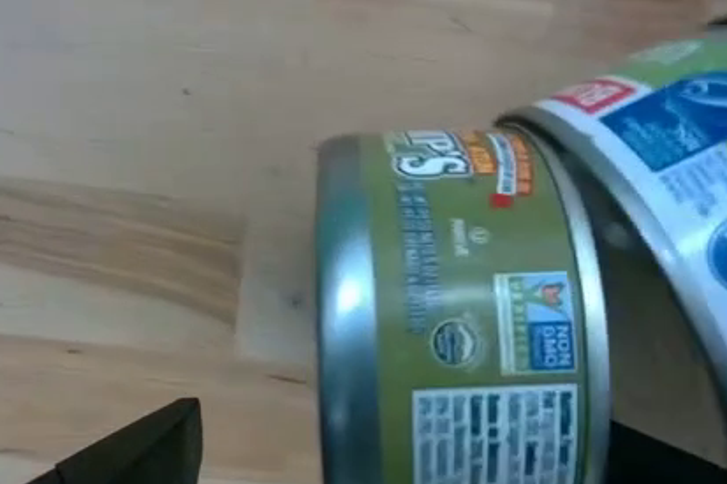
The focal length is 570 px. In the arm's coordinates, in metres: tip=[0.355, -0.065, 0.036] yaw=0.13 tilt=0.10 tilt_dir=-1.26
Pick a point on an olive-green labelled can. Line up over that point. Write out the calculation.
Olive-green labelled can: at (463, 363)
Going straight down, the gripper lands at: (370, 418)
Error right in the image ≈ 0.007 m
Error up in the image ≈ 0.029 m
Image right, in the arm's axes = (cos(yaw), sin(yaw)) = (cos(0.13), sin(0.13)) = (0.992, 0.130)
Image up, in the arm's axes = (-sin(yaw), cos(yaw)) = (-0.130, 0.992)
Move = error right * image right + error up * image up = 0.007 * (0.992, 0.130) + 0.029 * (-0.130, 0.992) = (0.003, 0.030) m
Goal = tip + move = (0.355, -0.065) + (0.003, 0.030) = (0.358, -0.035) m
Distance to move = sqrt(0.003^2 + 0.030^2) = 0.030 m
Lined up already (within 0.02 m)? 0.030 >= 0.02, so no
